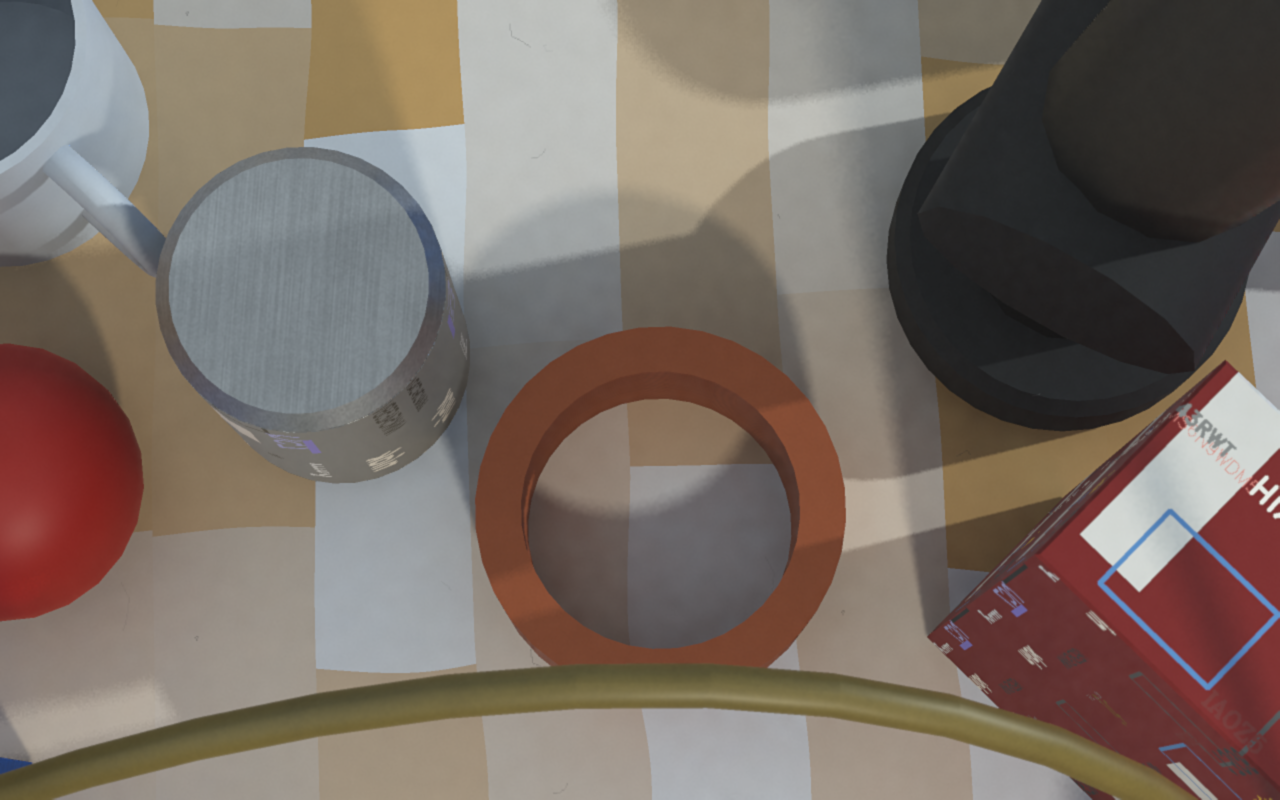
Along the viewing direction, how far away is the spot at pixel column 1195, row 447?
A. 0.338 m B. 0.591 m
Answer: B
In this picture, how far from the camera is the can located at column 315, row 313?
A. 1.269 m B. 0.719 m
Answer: B
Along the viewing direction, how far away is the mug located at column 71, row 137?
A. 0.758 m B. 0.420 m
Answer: A
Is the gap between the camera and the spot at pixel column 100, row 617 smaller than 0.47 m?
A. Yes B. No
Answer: B
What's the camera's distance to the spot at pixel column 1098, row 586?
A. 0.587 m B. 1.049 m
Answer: A
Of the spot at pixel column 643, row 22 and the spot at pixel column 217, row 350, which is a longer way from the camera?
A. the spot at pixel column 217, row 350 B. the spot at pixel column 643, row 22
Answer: B
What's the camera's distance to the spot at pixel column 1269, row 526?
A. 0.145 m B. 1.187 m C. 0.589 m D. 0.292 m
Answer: C
